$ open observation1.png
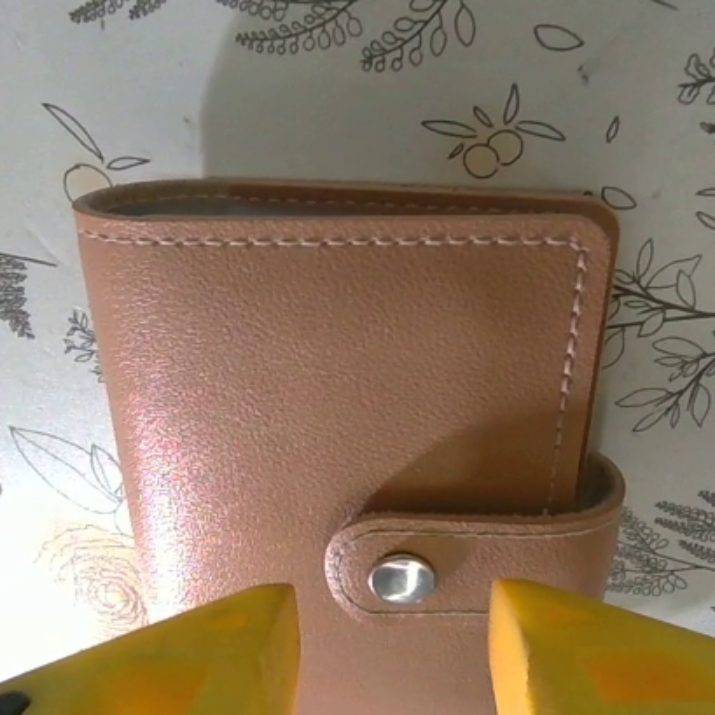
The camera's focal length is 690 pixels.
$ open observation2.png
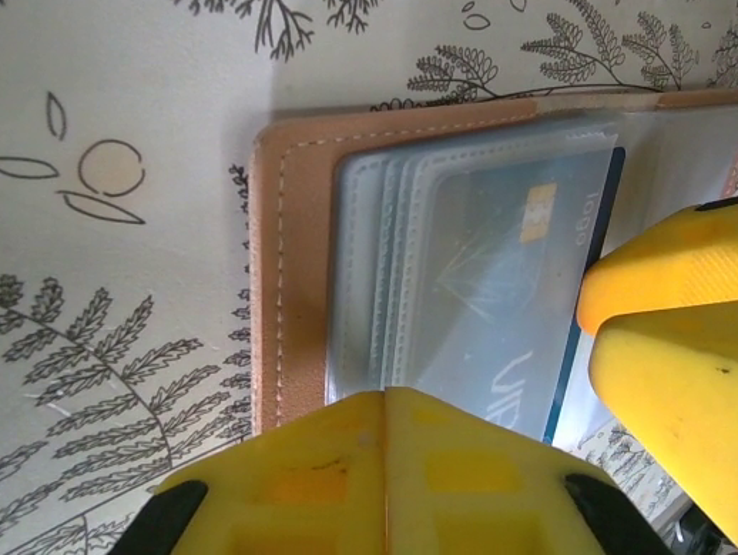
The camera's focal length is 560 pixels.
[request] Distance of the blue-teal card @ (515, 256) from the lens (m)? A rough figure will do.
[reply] 0.10 m.
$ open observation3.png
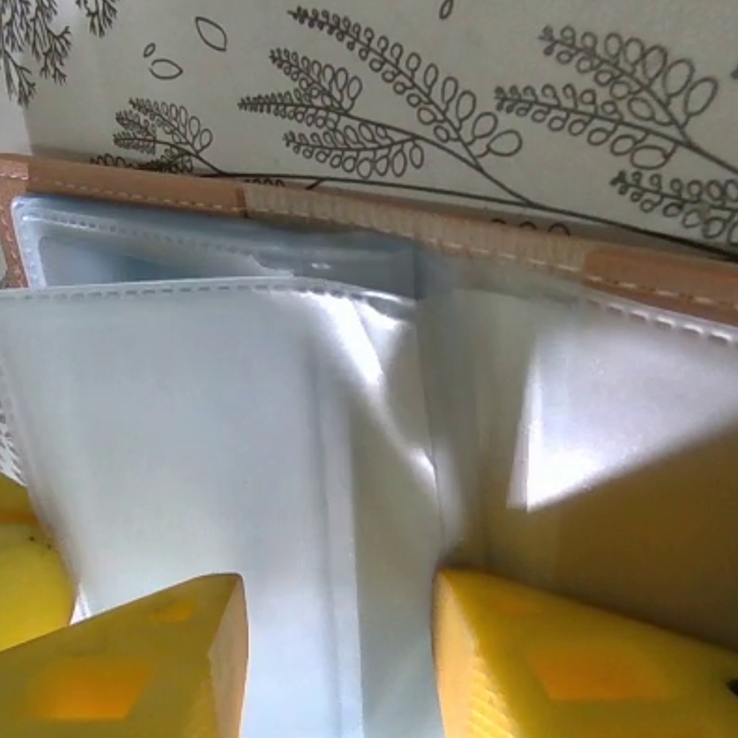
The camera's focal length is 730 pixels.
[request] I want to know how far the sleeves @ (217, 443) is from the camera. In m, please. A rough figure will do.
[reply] 0.09 m.
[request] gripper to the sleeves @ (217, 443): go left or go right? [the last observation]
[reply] Left.
